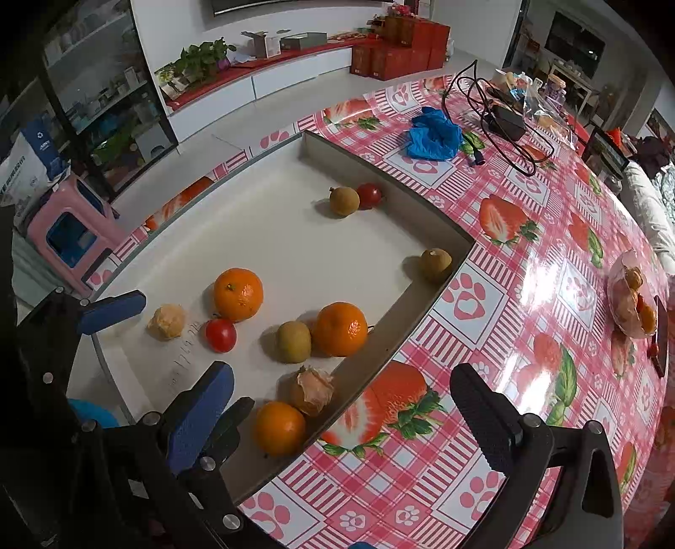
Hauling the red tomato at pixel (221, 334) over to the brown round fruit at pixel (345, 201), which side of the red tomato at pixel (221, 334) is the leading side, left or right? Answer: right
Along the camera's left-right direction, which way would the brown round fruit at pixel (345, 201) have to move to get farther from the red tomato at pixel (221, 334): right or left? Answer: right
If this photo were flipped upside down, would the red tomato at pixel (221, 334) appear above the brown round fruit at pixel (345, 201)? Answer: yes
